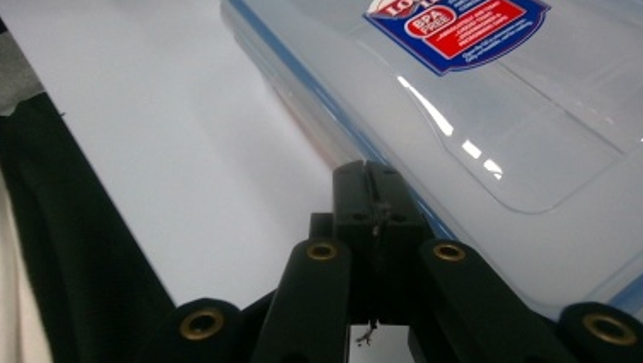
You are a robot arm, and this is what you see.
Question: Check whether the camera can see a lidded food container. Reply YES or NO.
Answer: YES

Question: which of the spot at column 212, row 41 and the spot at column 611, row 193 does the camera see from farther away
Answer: the spot at column 212, row 41

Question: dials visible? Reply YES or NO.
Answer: NO

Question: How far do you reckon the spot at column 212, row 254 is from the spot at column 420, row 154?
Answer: 0.110 metres

